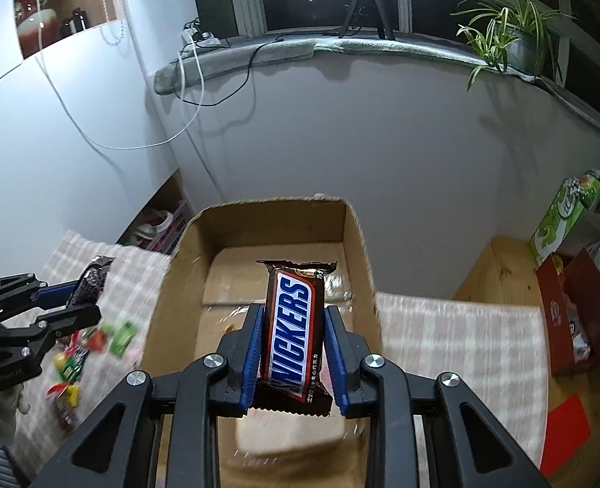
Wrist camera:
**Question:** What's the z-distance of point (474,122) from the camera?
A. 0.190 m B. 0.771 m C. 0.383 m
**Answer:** C

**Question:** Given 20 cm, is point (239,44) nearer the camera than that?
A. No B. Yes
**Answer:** A

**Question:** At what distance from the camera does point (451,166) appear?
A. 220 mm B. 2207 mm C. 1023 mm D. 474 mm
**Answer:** D

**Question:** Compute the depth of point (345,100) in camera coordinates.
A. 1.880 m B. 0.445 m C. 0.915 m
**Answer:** B

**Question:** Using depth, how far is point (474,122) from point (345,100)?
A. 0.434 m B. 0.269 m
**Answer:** B

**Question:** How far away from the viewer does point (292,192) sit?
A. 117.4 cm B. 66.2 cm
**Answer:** B

